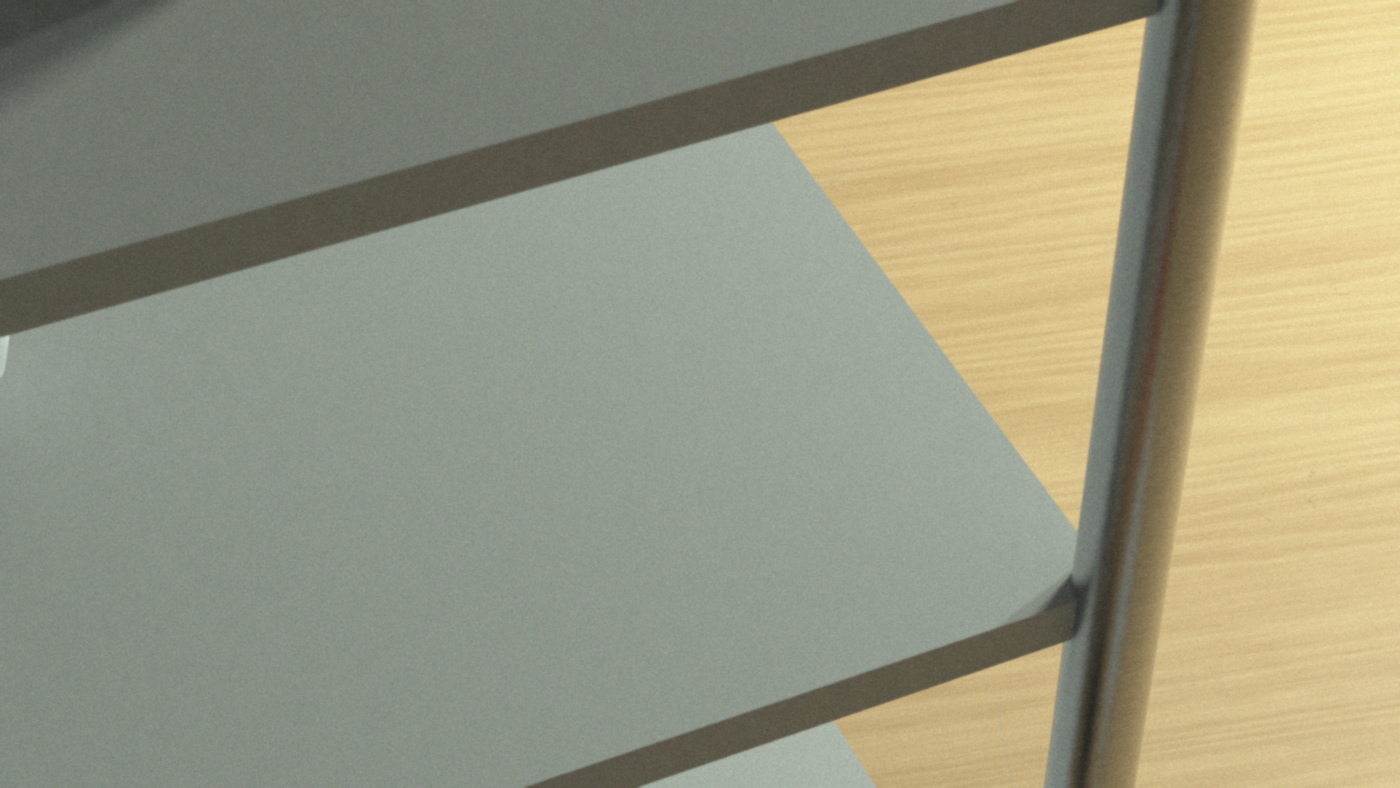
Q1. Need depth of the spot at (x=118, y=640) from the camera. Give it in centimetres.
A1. 61.2 cm

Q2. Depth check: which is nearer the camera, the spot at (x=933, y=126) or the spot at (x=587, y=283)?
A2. the spot at (x=587, y=283)

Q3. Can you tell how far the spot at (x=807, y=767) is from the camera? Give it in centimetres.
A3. 77.6 cm

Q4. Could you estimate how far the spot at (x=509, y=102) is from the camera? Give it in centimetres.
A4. 50.0 cm

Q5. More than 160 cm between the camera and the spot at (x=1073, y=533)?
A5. nope

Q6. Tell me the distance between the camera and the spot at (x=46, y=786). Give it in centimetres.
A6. 58.8 cm

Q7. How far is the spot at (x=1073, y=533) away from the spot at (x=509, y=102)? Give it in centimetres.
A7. 17.7 cm

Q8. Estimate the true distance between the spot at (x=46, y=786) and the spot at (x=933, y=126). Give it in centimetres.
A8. 63.4 cm

